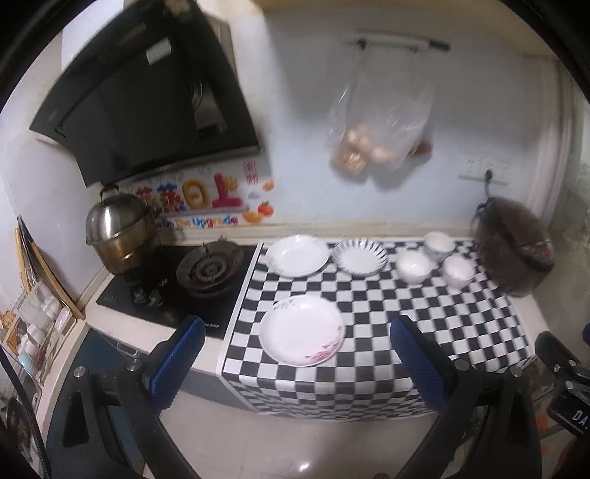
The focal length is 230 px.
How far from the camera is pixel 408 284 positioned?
587mm

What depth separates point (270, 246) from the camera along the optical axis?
2.637ft

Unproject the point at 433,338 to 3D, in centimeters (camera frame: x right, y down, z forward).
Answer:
(33.3, 21.7, 43.8)

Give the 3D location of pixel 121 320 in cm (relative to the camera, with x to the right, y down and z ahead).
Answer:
(-60.3, 25.1, 57.9)

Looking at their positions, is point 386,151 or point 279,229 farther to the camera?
point 279,229

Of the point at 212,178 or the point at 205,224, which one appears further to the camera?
the point at 205,224

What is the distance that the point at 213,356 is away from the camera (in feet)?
1.580

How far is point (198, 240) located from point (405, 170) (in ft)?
2.776

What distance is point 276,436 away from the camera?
2.682 ft

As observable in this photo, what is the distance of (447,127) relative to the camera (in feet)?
1.642

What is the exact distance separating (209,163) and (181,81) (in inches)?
14.99

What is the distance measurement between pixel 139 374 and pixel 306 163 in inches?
27.32

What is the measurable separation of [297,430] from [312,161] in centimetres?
117.6

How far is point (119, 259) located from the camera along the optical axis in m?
0.604

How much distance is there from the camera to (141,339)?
52.2 centimetres

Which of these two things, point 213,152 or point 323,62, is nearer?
point 323,62

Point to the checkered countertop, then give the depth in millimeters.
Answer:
[387,314], 523 millimeters

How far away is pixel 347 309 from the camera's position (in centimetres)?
55.6
